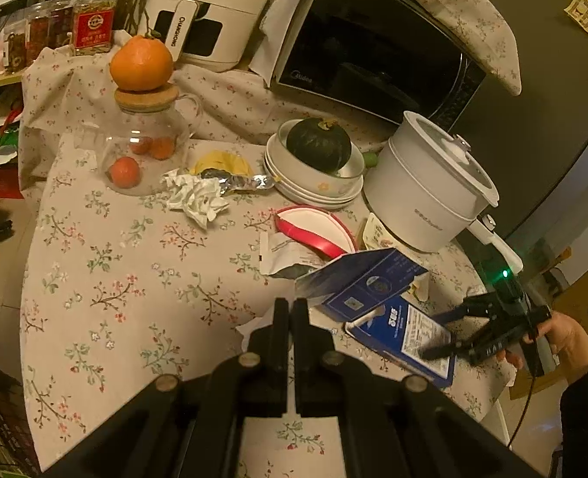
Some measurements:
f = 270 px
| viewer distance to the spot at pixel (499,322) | 23 centimeters |
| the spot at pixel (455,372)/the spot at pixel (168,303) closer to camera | the spot at pixel (168,303) |
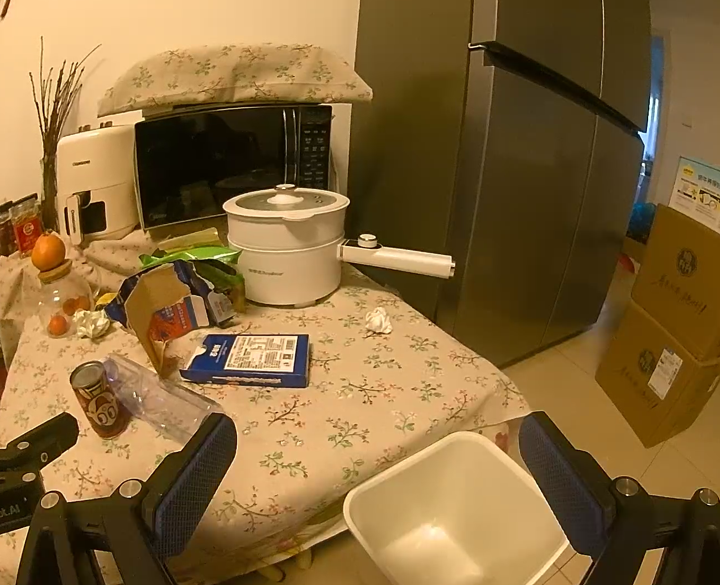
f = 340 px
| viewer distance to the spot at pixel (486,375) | 46 centimeters |
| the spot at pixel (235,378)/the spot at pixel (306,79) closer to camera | the spot at pixel (235,378) |
